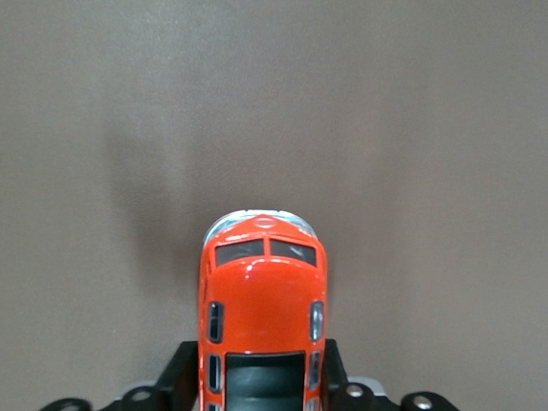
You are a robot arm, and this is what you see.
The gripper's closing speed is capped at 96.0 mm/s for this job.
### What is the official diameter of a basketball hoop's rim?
18 inches (about 46 cm)

### Find the real distance, not the image one, between the spot at pixel [147, 268] and the bus at pixel [263, 292]. Write numbers in words.
Seven centimetres.

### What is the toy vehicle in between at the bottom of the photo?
It is between the black jaws of the gripper.

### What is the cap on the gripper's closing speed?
96.0 mm/s

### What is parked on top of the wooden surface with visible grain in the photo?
The surface isn't grainy wood; it is a plain, smooth greyish-brown one.

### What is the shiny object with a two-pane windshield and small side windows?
It is a toy vehicle that looks like a van or bus.

### I want to know how far the spot at pixel [506, 346] is from the camera. Write numbers in words.
Nineteen centimetres.

